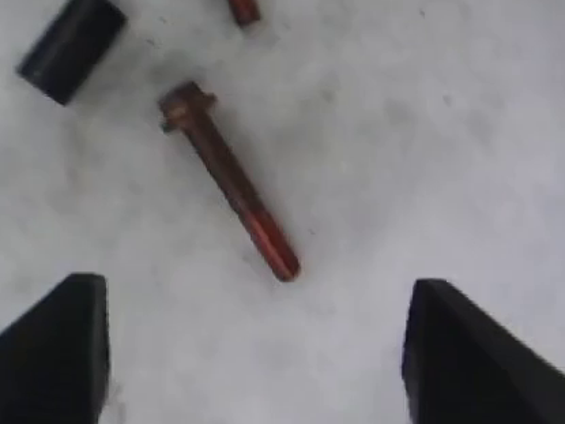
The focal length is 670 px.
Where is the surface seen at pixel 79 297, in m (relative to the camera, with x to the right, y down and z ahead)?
(-0.031, 0.013, 0.104)

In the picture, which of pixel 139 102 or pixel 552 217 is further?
pixel 552 217

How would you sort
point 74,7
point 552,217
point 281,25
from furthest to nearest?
point 552,217
point 281,25
point 74,7

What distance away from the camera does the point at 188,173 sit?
228 millimetres

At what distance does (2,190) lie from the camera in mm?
214

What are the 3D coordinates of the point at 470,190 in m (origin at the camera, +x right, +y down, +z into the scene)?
(0.070, -0.008, 0.256)

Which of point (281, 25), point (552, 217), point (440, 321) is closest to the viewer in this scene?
point (440, 321)

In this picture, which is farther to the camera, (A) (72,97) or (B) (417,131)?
(B) (417,131)

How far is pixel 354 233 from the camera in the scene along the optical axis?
0.247m

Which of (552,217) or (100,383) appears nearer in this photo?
(100,383)

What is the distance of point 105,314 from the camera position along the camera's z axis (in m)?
0.118

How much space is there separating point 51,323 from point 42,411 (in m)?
0.012

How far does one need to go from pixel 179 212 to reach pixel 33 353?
143mm

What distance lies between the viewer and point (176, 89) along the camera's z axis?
0.217 metres

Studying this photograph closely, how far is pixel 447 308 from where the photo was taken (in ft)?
0.346

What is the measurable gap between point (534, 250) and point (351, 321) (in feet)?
0.251

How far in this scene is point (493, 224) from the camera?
10.24 inches

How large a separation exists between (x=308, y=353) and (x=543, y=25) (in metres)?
0.150

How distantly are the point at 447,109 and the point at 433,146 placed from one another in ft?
0.047

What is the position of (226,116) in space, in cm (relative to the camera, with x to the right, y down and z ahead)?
(-1.9, -3.3, 22.8)

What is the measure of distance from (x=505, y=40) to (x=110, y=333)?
177mm

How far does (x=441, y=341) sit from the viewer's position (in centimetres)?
10.5

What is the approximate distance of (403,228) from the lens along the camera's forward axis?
0.251 m
